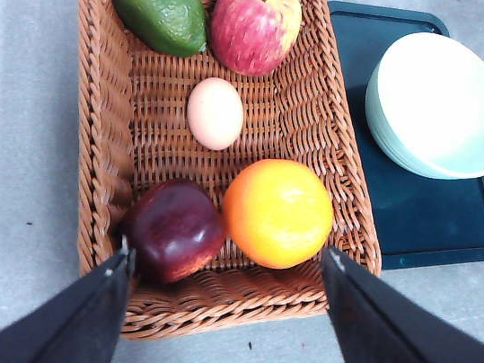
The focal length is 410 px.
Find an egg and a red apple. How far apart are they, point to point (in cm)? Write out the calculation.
Egg: pixel (215, 113), depth ≈ 30.4 cm
Red apple: pixel (255, 22), depth ≈ 30.2 cm
Offset in the image plane ≈ 7.3 cm
Depth offset = 30.4 - 30.2 = 0.2 cm
Distance = sqrt(offset in the image plane^2 + depth offset^2) = sqrt(7.3^2 + 0.2^2) = 7.3 cm
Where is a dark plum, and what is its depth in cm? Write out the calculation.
Pixel: (173, 229)
Edge pixels: (150, 188), (195, 270)
Apparent span = sqrt((195 - 150)^2 + (270 - 188)^2) = 94 px
Physical span ≈ 5.9 cm
Distance = focal length * physical span / apparent span = 410 * 5.9 / 94 = 25.7 cm
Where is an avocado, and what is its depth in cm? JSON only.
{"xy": [159, 6], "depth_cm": 30.2}
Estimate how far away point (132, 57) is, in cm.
33.8
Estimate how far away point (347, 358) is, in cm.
10.7
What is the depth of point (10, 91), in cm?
31.4
